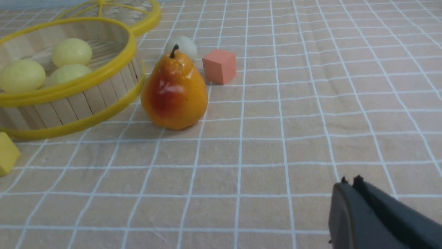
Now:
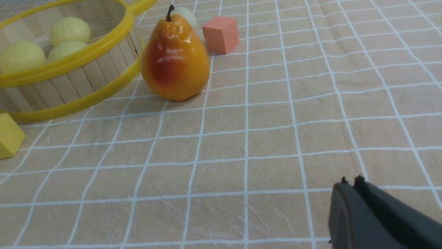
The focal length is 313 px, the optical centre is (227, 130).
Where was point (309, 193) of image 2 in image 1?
[296, 234]
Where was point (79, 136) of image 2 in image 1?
[75, 159]
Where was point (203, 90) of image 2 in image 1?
[200, 120]
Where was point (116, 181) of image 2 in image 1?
[110, 209]
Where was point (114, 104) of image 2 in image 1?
[112, 128]
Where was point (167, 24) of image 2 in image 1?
[170, 61]
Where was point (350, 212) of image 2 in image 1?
on the gripper
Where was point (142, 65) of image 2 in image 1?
[143, 95]
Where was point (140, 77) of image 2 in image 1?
[138, 102]
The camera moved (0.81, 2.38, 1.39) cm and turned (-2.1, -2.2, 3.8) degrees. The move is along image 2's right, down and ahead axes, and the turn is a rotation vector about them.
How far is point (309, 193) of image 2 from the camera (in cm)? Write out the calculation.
Match in image 1: (296, 234)
Lens distortion: small
With the camera's turn undone = (296, 234) rotated by (2.1, 2.2, -3.8) degrees = (314, 217)
Disparity in y = 217 - 193 = 24 px
Pixels from centre = 217 - 130 = 87 px
Depth = (focal length * move down - pixels from centre * move ahead) / disparity = (313 * 2.38 - 87 * 1.39) / 24 = (744.94 - 120.93) / 24 = 624.01 / 24 = 26.0 cm
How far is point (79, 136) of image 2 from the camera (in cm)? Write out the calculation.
Match in image 1: (75, 159)
Lens distortion: small
With the camera's turn undone = (75, 159) rotated by (2.1, 2.2, -3.8) degrees = (92, 156)
Disparity in y = 156 - 136 = 20 px
Pixels from centre = 156 - 130 = 26 px
Depth = (focal length * move down - pixels from centre * move ahead) / disparity = (313 * 2.38 - 26 * 1.39) / 20 = (744.94 - 36.14) / 20 = 708.8 / 20 = 35.4 cm
